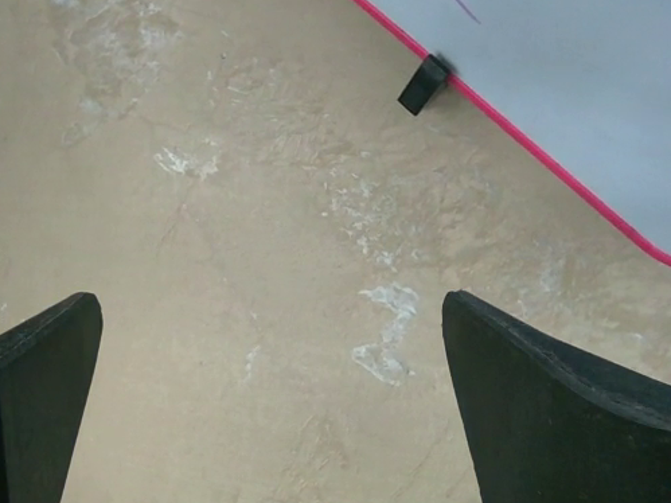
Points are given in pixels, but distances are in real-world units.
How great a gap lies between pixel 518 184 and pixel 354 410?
0.523 ft

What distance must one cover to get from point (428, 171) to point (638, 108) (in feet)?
0.364

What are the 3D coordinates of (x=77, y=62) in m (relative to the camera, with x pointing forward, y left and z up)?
(0.364, 0.169, 0.124)

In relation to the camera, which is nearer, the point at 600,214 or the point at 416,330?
the point at 600,214

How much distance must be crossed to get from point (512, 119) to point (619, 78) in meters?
0.053

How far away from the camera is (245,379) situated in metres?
0.370

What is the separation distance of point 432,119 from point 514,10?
85 mm

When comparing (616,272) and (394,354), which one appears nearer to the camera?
(616,272)

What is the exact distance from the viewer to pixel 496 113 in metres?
0.271

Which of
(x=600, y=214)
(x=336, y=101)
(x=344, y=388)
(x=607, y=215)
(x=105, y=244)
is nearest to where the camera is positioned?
(x=607, y=215)

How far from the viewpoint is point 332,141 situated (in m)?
0.326

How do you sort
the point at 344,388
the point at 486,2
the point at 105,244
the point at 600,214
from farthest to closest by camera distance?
the point at 105,244 → the point at 344,388 → the point at 600,214 → the point at 486,2

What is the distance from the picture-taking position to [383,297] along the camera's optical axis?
1.097 ft

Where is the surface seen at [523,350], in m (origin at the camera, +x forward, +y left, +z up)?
(0.107, -0.033, -0.017)

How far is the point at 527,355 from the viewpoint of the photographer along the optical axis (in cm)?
10.5

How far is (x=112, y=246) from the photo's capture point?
15.00 inches

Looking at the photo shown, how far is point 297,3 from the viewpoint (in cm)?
31.7

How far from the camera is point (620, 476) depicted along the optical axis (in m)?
0.078

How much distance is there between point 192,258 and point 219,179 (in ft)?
0.179

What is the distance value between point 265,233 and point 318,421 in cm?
12.0

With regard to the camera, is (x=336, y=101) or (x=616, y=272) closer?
(x=616, y=272)

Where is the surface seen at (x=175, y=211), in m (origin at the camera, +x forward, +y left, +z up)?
(0.363, 0.102, 0.025)

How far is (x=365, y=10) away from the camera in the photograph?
11.16 inches
